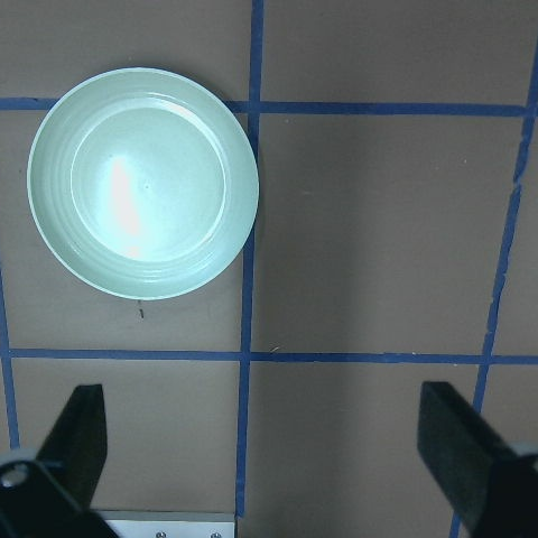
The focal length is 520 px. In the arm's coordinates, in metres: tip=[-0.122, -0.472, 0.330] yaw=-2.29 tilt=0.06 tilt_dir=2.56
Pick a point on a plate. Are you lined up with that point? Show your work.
Plate: at (141, 179)
Going straight down, the gripper lands at: (241, 216)
Error right in the image ≈ -0.089 m
Error up in the image ≈ 0.031 m
Image right, in the arm's axes = (cos(yaw), sin(yaw)) = (cos(-2.29), sin(-2.29)) = (-0.659, -0.752)
Image up, in the arm's axes = (-sin(yaw), cos(yaw)) = (0.752, -0.659)
Move = error right · image right + error up · image up = -0.089 · (-0.659, -0.752) + 0.031 · (0.752, -0.659) = (0.082, 0.046) m
New position = tip + move = (-0.122, -0.472) + (0.082, 0.046) = (-0.040, -0.426) m
Length of the move = √(0.082² + 0.046²) = 0.094 m
Lined up (within 0.02 m)? 0.094 ≥ 0.02, so no
